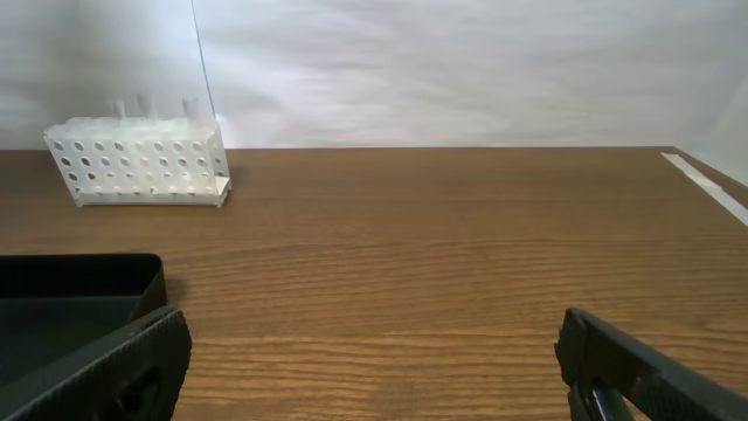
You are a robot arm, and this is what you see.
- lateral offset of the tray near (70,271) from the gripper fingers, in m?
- 0.270 metres to the left
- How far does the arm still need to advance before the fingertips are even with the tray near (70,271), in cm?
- 15.8 centimetres
